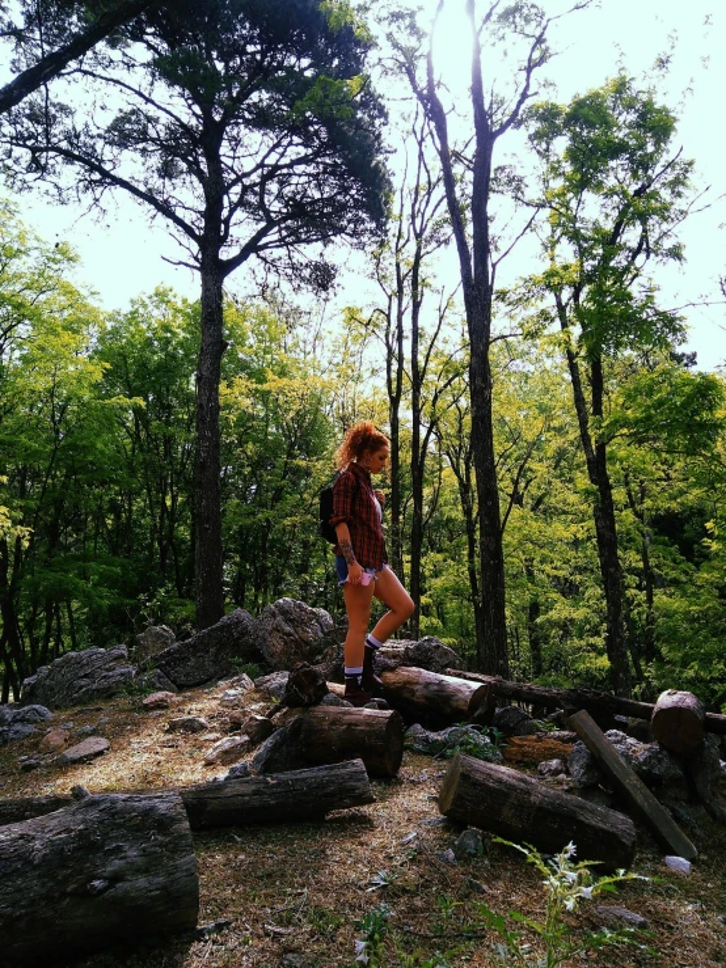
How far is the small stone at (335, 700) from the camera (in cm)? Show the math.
Edge pixels: (320, 702), (352, 705)
Actual size ≈ 26.8 cm
Size in the image = √((352 - 320)² + (705 - 702)²) = 32 px
Focal length ≈ 620 px
Distance from the camera = focal length × actual size / size in the image = 620 × 26.8 / 32 = 519.2 cm
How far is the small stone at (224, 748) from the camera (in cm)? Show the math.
Edge pixels: (204, 755), (251, 746)
Actual size ≈ 39.8 cm
Size in the image = √((251 - 204)² + (755 - 746)²) = 48 px
Distance from the camera = focal length × actual size / size in the image = 620 × 39.8 / 48 = 514.1 cm
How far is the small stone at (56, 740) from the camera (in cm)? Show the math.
Edge pixels: (40, 742), (67, 742)
Actual size ≈ 27.5 cm
Size in the image = 67 - 40 = 27 px
Distance from the camera = focal length × actual size / size in the image = 620 × 27.5 / 27 = 631.5 cm
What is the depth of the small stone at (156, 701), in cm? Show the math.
Edge pixels: (142, 702), (174, 699)
Actual size ≈ 37.9 cm
Size in the image = √((174 - 142)² + (702 - 699)²) = 32 px
Distance from the camera = focal length × actual size / size in the image = 620 × 37.9 / 32 = 734.3 cm
